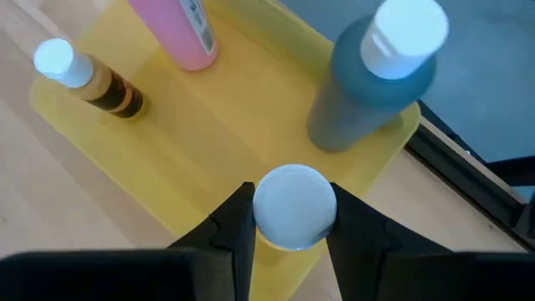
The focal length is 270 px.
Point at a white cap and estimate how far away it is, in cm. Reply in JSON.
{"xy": [405, 34], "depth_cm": 10.2}
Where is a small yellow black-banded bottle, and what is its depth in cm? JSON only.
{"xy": [69, 67], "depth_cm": 17.8}
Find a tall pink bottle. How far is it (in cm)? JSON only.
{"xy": [175, 19], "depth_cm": 19.8}
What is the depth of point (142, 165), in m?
0.266
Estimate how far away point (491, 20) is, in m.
1.161
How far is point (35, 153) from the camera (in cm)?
27.4
